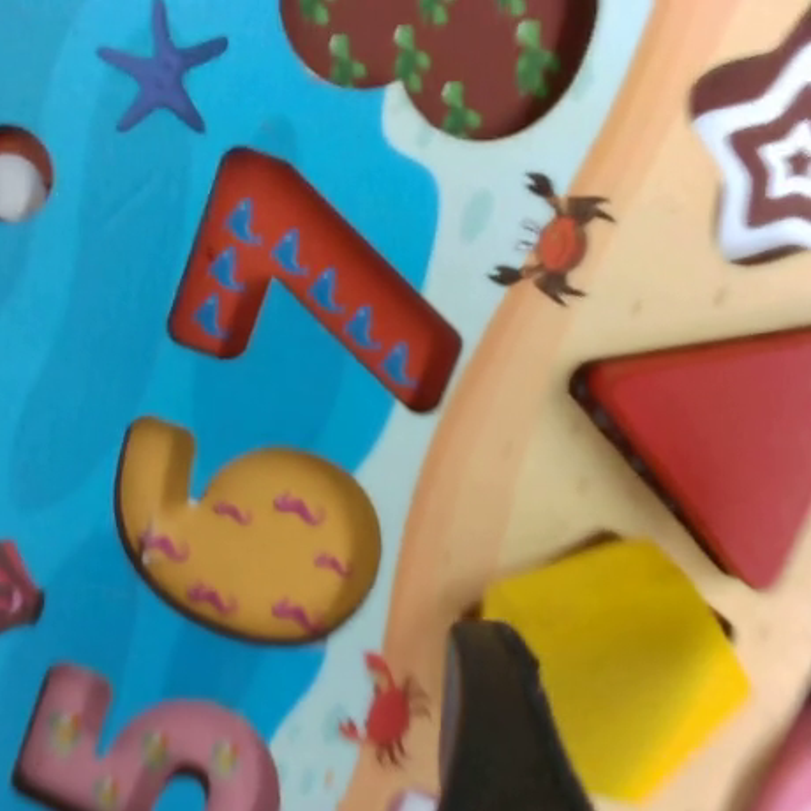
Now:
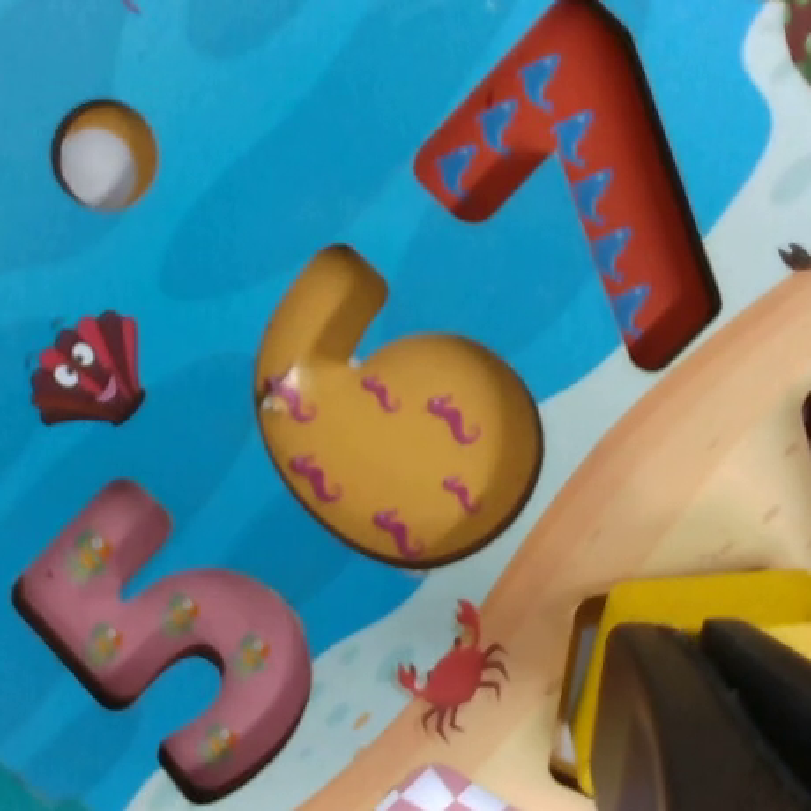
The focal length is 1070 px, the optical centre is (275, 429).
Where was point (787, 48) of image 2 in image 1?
[421, 116]
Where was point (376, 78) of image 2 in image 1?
[110, 280]
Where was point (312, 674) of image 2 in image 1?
[273, 757]
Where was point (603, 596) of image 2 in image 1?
[478, 604]
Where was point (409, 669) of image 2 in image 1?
[348, 722]
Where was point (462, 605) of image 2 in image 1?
[367, 655]
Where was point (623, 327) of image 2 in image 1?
[393, 385]
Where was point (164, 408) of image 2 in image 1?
[64, 596]
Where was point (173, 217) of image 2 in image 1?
[5, 449]
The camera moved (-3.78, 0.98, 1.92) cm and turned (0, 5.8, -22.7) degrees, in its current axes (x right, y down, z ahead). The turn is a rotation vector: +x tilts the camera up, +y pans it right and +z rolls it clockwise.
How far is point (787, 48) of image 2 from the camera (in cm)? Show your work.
Match in image 1: (421, 116)
Lens distortion: small
Corrected for the turn = (421, 116) rotated by (0, -5.8, 22.7) degrees = (422, 179)
Disparity in x = 422 - 787 = -365 px
Pixels from centre = 422 - 275 = 147 px
Depth = (focal length × move right - pixels from centre × move ahead) / disparity = (1070 × (-3.78) - 147 × 1.92) / (-365) = (-4044.6 - 282.24) / (-365) = -4326.84 / (-365) = 11.9 cm
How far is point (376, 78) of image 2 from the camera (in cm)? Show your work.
Match in image 1: (110, 280)
Lens distortion: small
Corrected for the turn = (110, 280) rotated by (0, -5.8, 22.7) degrees = (72, 203)
Disparity in x = 72 - 376 = -304 px
Pixels from centre = 72 - 275 = -203 px
Depth = (focal length × move right - pixels from centre × move ahead) / disparity = (1070 × (-3.78) - (-203) × 1.92) / (-304) = (-4044.6 - (-389.76)) / (-304) = -3654.84 / (-304) = 12.0 cm
